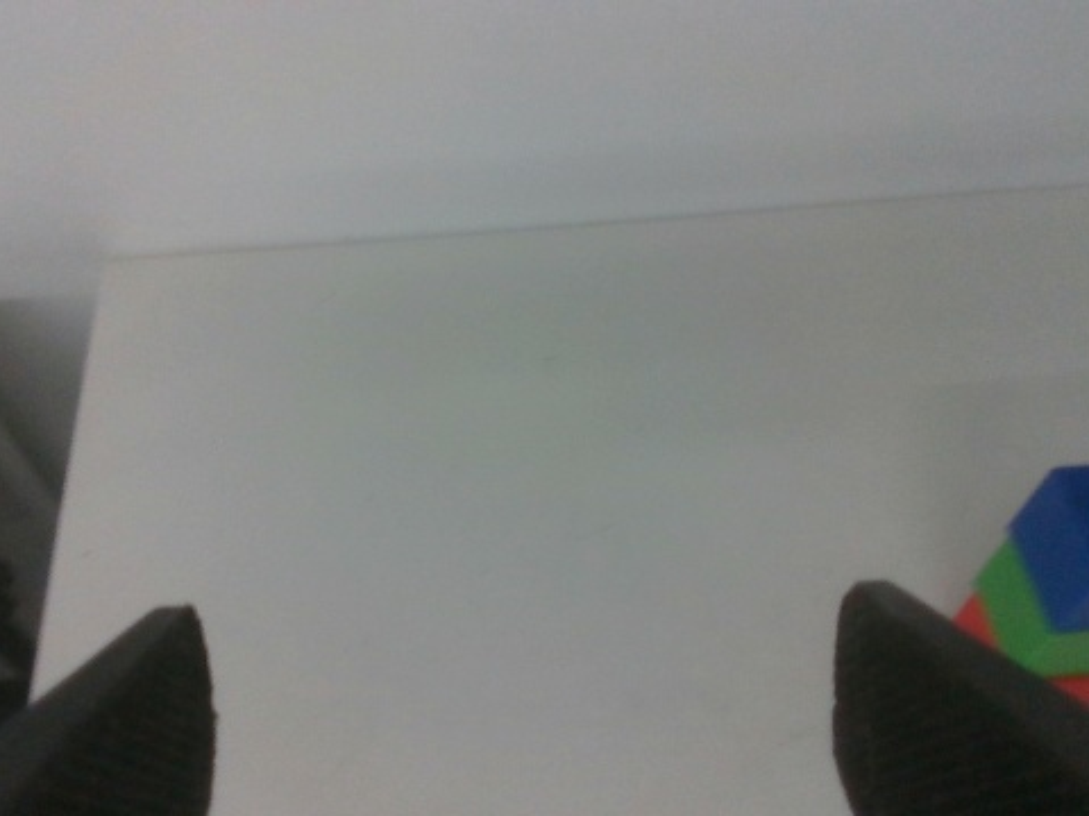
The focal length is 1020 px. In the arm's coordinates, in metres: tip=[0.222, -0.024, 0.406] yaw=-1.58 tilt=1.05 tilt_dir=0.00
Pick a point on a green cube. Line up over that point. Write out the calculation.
Green cube: at (1056, 653)
Spot straight below the gripper: below the picture
Gap right in the picture ≈ 0.218 m
Gap up in the picture ≈ 0.129 m
Picture right, in the arm's axes = (cos(yaw), sin(yaw)) = (cos(-1.58), sin(-1.58)) = (-0.009, -1.000)
Picture up, in the arm's axes = (-sin(yaw), cos(yaw)) = (1.000, -0.009)
Move = gap right * picture right + gap up * picture up = 0.218 * (-0.009, -1.000) + 0.129 * (1.000, -0.009) = (0.127, -0.219) m
New position = tip + move = (0.222, -0.024) + (0.127, -0.219) = (0.349, -0.243) m
Distance to move = sqrt(0.127^2 + (-0.219)^2) = 0.253 m
Lined up to begin with (within 0.02 m)? 0.253 >= 0.02, so no
